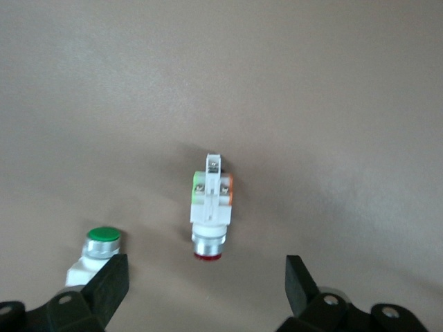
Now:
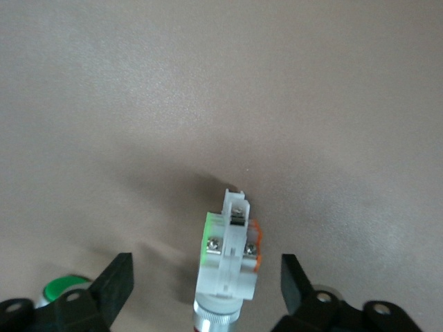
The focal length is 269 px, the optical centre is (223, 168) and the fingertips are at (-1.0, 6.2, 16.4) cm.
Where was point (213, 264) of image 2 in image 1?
[200, 202]
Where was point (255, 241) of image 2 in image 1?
[228, 184]
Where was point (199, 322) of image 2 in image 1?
[196, 246]
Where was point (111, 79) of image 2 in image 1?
[118, 83]
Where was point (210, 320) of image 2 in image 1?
[204, 243]
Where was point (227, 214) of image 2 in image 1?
[206, 167]
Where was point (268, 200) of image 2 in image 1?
[240, 159]
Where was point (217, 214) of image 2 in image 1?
[202, 171]
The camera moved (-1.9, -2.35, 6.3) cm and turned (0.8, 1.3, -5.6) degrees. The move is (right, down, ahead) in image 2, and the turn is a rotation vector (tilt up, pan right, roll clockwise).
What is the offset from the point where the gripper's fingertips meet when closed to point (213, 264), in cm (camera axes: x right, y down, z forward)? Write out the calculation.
In image 1: (200, 202)
Lens distortion: small
Without the rotation = (200, 202) rotated by (-0.8, -1.3, 5.6) degrees = (190, 203)
Parallax in y = 203 - 264 = -61 px
Pixels from centre = 203 - 168 = 35 px
Depth = (focal length * move down - pixels from centre * move ahead) / parallax = (269 * (-2.35) - 35 * 6.3) / (-61) = (-632.15 - 220.5) / (-61) = -852.65 / (-61) = 14.0 cm
Right of the camera = (x - centre x) * depth / focal length = (213 - 223) * 14.0 / 269 = -0.5 cm
Down from the camera = (y - centre y) * depth / focal length = (264 - 168) * 14.0 / 269 = 5.0 cm
From the fingertips = (right, down, depth) - fingertips = (-0.5, 5.0, 14.0) - (-1.0, 6.2, 16.4) = (0.5, -1.2, -2.4) cm
Between the fingers? maybe
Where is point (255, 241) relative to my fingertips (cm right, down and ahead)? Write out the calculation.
In image 1: (228, 184)
Lens distortion: small
Without the rotation = (228, 184) rotated by (-0.8, -1.3, 5.6) degrees = (220, 188)
Parallax in y = 188 - 241 = -53 px
Pixels from centre = 188 - 168 = 20 px
Depth = (focal length * move down - pixels from centre * move ahead) / parallax = (269 * (-2.35) - 20 * 6.3) / (-53) = (-632.15 - 126) / (-53) = -758.15 / (-53) = 14.3 cm
Right of the camera = (x - centre x) * depth / focal length = (255 - 223) * 14.3 / 269 = 1.7 cm
Down from the camera = (y - centre y) * depth / focal length = (241 - 168) * 14.3 / 269 = 3.9 cm
From the fingertips = (right, down, depth) - fingertips = (1.7, 3.9, 14.3) - (-1.0, 6.2, 16.4) = (2.7, -2.3, -2.1) cm
Between the fingers? no
